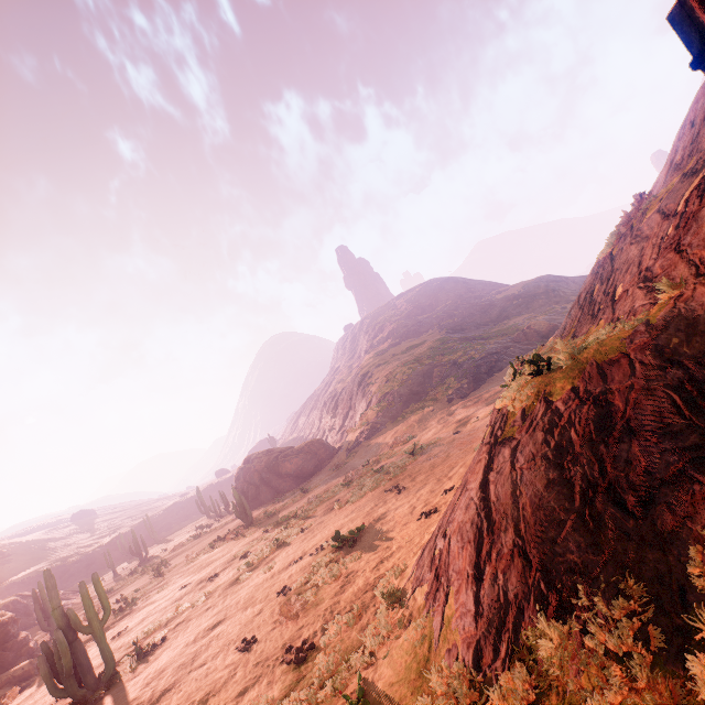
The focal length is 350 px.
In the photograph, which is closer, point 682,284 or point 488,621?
point 488,621

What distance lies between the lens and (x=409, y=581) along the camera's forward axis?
6984 millimetres

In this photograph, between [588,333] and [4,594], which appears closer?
[588,333]

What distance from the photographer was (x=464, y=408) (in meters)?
28.1

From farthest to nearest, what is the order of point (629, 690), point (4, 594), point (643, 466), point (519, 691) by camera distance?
point (4, 594) → point (643, 466) → point (519, 691) → point (629, 690)

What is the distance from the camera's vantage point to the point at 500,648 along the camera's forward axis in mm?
4535

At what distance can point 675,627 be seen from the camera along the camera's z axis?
3.59 m

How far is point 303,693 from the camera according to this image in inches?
236

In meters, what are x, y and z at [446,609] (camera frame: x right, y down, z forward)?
(1.47, 4.01, 5.49)

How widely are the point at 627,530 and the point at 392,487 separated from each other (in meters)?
12.4

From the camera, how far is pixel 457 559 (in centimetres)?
574

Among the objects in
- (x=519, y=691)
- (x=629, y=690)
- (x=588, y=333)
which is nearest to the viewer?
(x=629, y=690)

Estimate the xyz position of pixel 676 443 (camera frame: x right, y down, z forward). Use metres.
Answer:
(3.96, 1.11, 4.30)

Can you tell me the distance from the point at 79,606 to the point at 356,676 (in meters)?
37.2

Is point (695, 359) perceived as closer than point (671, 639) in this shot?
No

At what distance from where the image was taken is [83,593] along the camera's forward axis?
36.7ft

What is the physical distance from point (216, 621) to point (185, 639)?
1.01 meters

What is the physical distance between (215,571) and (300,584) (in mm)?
9763

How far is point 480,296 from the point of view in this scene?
232 ft

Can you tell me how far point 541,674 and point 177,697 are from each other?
8.37 meters

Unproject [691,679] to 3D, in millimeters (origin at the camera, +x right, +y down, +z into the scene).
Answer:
(3119, 3008, 3246)

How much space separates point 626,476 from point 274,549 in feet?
50.1

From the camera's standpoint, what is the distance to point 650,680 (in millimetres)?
3326
